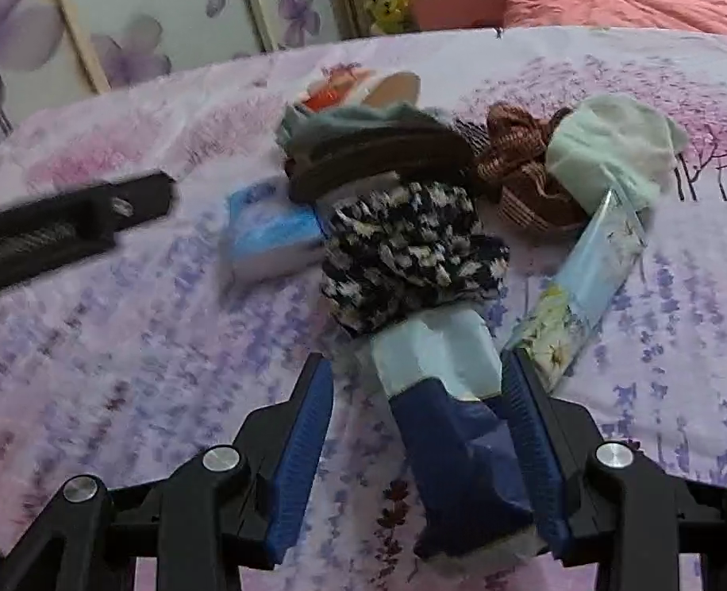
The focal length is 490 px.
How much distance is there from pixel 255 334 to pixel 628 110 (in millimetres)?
253

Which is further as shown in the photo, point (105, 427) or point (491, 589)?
point (105, 427)

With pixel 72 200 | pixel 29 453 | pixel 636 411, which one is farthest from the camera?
pixel 29 453

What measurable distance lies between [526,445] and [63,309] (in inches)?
12.74

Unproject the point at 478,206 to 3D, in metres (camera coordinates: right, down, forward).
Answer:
(0.063, -0.049, 0.262)

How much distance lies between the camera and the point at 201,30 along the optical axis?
1336mm

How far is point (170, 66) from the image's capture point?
1.238 meters

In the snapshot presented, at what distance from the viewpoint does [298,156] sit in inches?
10.58

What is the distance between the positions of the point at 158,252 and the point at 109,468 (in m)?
0.159

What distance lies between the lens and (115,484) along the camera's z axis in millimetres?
198

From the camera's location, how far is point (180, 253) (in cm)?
30.8

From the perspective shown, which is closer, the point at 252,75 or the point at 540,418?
the point at 540,418

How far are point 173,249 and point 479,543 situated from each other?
0.268 metres

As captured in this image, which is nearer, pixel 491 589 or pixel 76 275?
pixel 491 589

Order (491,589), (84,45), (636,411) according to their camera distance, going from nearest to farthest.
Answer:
(491,589), (636,411), (84,45)

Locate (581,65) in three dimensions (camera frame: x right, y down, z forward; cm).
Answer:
(19.1, -20.2, 37.0)

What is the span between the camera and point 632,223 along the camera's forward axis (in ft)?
0.649

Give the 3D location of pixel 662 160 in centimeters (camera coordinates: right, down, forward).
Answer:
(16.7, -7.3, 23.2)

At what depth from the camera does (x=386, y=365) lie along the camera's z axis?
172mm

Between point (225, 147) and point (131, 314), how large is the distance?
18.8 centimetres

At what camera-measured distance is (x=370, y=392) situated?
20.6 centimetres

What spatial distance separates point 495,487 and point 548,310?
8.7 centimetres

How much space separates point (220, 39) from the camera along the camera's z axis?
56.04 inches
